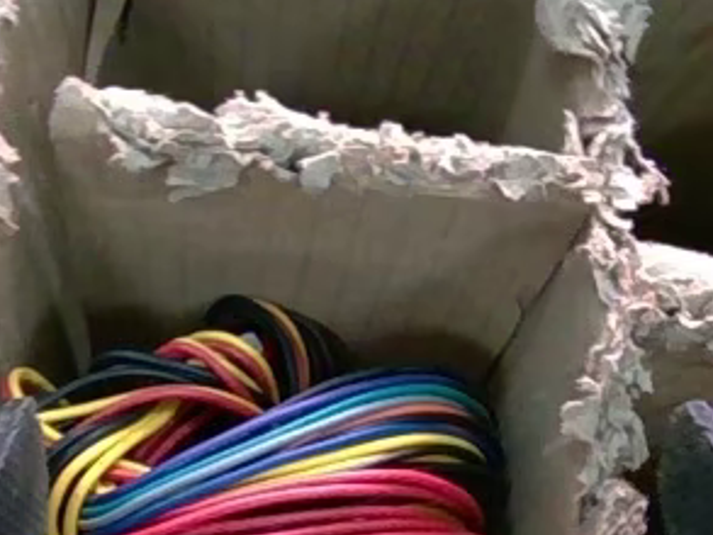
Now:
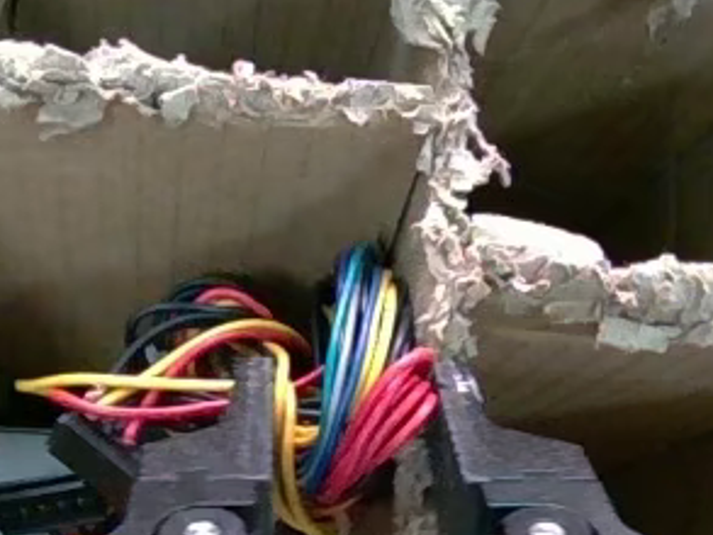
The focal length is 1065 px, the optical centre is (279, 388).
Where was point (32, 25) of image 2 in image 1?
[145, 31]
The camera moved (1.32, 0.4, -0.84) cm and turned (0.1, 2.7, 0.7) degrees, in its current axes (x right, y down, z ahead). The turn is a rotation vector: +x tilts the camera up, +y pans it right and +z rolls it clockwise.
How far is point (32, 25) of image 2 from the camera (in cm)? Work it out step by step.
Same point in image 1: (145, 31)
Lens distortion: small
Corrected for the turn = (145, 31) rotated by (-0.1, -2.7, -0.7) degrees = (89, 32)
Disparity in x = 89 − 32 = 57 px
Pixels from centre = 89 − 279 = -190 px
Depth = (focal length × move right − pixels from centre × move ahead) / disparity = (1065 × 1.32 − (-190) × (-0.84)) / 57 = (1405.8 − 159.6) / 57 = 1246.2 / 57 = 21.9 cm
